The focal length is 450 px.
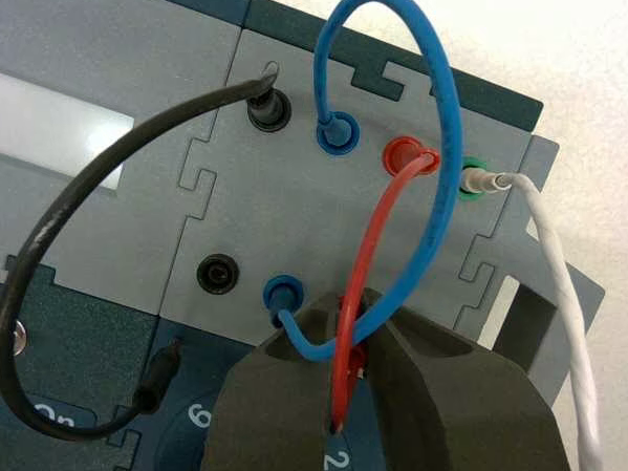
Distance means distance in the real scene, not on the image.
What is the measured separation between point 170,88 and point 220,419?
10.7 cm

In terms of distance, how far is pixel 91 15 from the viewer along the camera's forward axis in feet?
0.447

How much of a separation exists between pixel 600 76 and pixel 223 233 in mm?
208

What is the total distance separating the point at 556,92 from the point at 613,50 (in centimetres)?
3.5

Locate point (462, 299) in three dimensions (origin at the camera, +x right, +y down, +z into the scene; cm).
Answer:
(5.2, 2.2, 15.5)

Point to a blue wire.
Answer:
[451, 116]

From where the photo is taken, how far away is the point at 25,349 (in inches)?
6.23

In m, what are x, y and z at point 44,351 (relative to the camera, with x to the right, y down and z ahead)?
(-0.094, 0.041, 0.158)

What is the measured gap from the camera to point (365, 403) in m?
0.162

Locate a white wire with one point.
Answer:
(563, 280)

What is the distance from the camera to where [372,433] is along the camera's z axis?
0.542 feet

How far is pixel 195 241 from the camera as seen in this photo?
5.92 inches

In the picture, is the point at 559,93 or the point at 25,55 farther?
the point at 559,93

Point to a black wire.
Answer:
[41, 251]

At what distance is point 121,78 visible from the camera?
0.140 meters

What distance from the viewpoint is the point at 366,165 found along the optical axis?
0.145m

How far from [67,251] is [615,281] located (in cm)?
27.0

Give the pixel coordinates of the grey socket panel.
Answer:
(229,218)

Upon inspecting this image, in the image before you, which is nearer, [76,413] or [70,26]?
[70,26]

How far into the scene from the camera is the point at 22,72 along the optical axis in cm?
14.0

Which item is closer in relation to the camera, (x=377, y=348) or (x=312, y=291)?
(x=377, y=348)

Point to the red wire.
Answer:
(375,240)
